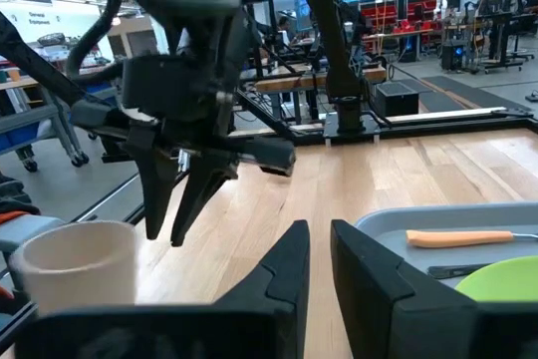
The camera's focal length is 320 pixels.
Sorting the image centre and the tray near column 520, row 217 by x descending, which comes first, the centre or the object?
The object
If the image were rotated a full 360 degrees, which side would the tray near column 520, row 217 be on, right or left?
Right
